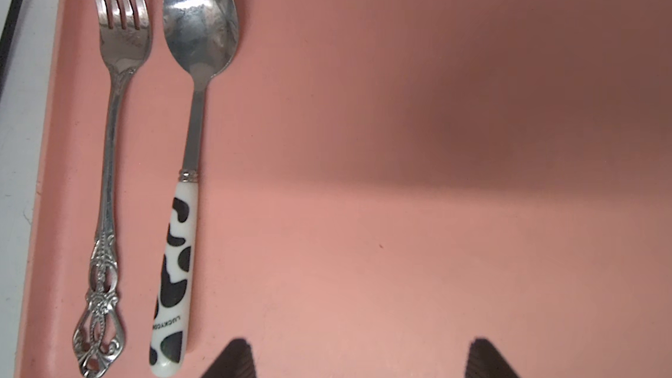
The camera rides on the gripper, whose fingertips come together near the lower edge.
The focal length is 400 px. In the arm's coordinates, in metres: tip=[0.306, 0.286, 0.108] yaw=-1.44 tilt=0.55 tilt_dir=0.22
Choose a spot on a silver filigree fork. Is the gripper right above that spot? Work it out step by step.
Silver filigree fork: at (109, 127)
Where the gripper would land: (370, 264)
Error right in the image: about -0.130 m
Error up in the image: about 0.061 m
Image right, in the arm's axes = (cos(yaw), sin(yaw)) = (cos(-1.44), sin(-1.44)) = (0.130, -0.991)
Image up, in the arm's axes = (-sin(yaw), cos(yaw)) = (0.991, 0.130)
Move = error right * image right + error up * image up = -0.130 * (0.130, -0.991) + 0.061 * (0.991, 0.130) = (0.044, 0.137) m
New position = tip + move = (0.306, 0.286) + (0.044, 0.137) = (0.350, 0.423) m
Length of the move = sqrt(0.044^2 + 0.137^2) = 0.144 m
Lined up (within 0.02 m)? 0.144 >= 0.02, so no
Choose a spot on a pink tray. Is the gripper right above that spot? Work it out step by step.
Pink tray: at (587, 90)
Where the gripper would land: (370, 264)
Error right in the image: about 0.104 m
Error up in the image: about 0.079 m
Image right, in the arm's axes = (cos(yaw), sin(yaw)) = (cos(-1.44), sin(-1.44)) = (0.130, -0.991)
Image up, in the arm's axes = (-sin(yaw), cos(yaw)) = (0.991, 0.130)
Move = error right * image right + error up * image up = 0.104 * (0.130, -0.991) + 0.079 * (0.991, 0.130) = (0.092, -0.093) m
New position = tip + move = (0.306, 0.286) + (0.092, -0.093) = (0.398, 0.193) m
Length of the move = sqrt(0.092^2 + (-0.093)^2) = 0.131 m
Lined up (within 0.02 m)? 0.131 >= 0.02, so no
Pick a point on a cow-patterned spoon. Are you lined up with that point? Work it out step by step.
Cow-patterned spoon: at (199, 10)
Where the gripper would land: (370, 264)
Error right in the image: about -0.080 m
Error up in the image: about 0.111 m
Image right, in the arm's axes = (cos(yaw), sin(yaw)) = (cos(-1.44), sin(-1.44)) = (0.130, -0.991)
Image up, in the arm's axes = (-sin(yaw), cos(yaw)) = (0.991, 0.130)
Move = error right * image right + error up * image up = -0.080 * (0.130, -0.991) + 0.111 * (0.991, 0.130) = (0.100, 0.094) m
New position = tip + move = (0.306, 0.286) + (0.100, 0.094) = (0.406, 0.380) m
Length of the move = sqrt(0.100^2 + 0.094^2) = 0.137 m
Lined up (within 0.02 m)? 0.137 >= 0.02, so no
